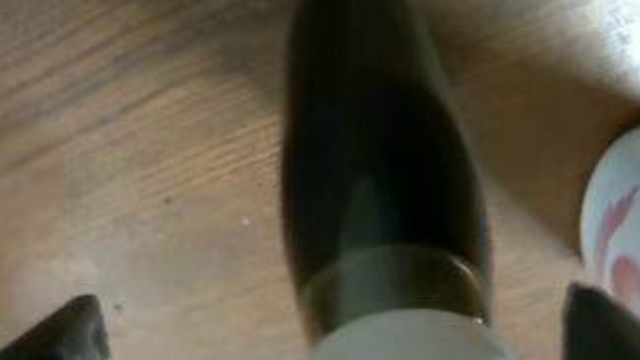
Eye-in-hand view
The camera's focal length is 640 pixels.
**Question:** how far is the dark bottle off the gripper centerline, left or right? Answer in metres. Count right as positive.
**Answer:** 0.012

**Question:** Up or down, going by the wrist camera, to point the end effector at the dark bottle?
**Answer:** up

